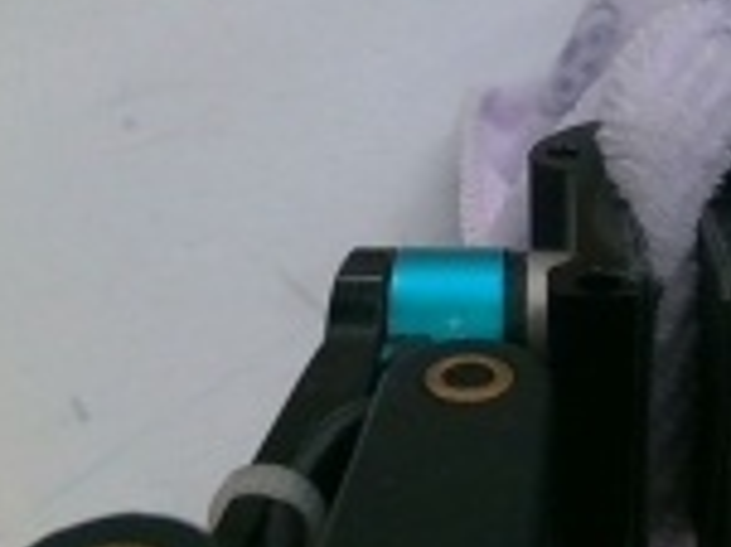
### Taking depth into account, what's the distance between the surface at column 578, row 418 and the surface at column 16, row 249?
From the surface at column 578, row 418 to the surface at column 16, row 249 it is 162 mm.

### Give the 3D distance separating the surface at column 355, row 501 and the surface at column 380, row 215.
In the real scene, the surface at column 355, row 501 and the surface at column 380, row 215 are separated by 153 mm, point to point.

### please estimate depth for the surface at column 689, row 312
Relative to the camera, the surface at column 689, row 312 sits at a depth of 91 mm.

